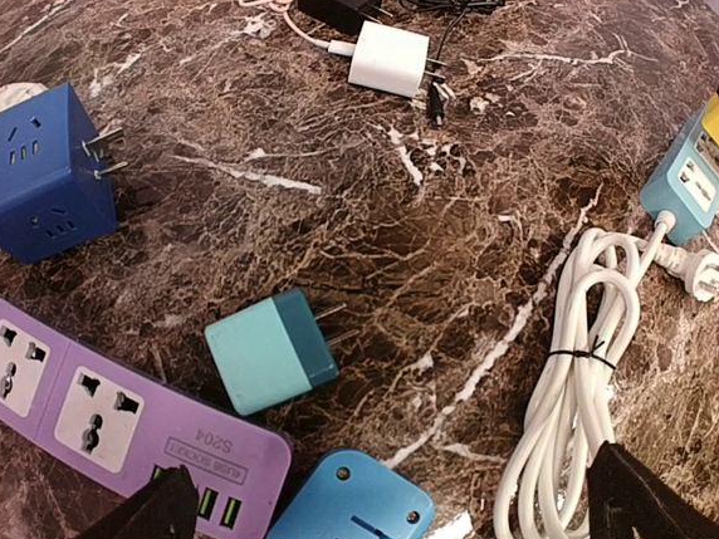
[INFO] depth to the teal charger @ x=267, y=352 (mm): 165
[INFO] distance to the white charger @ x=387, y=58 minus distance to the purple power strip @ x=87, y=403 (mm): 84
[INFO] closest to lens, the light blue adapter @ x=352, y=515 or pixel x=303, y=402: light blue adapter @ x=352, y=515
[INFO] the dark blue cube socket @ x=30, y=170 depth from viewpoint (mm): 142
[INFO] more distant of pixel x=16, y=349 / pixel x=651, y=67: pixel x=651, y=67
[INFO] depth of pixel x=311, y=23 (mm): 265
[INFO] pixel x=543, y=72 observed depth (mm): 283
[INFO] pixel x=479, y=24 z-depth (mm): 291
